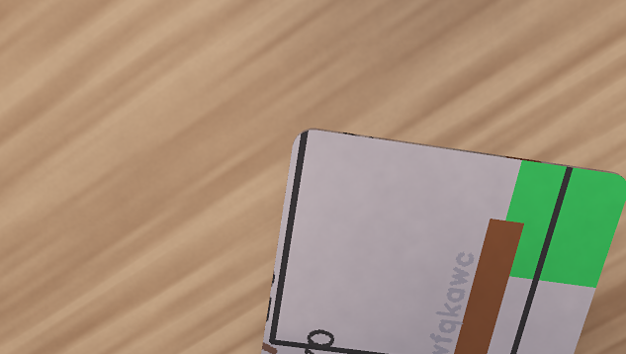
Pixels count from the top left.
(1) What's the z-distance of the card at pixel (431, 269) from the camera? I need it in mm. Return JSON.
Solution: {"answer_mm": 124}
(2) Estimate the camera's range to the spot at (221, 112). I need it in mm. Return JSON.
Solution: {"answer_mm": 114}
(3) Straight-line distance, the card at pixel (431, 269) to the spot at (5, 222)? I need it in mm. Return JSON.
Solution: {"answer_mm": 70}
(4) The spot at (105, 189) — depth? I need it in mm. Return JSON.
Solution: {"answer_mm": 120}
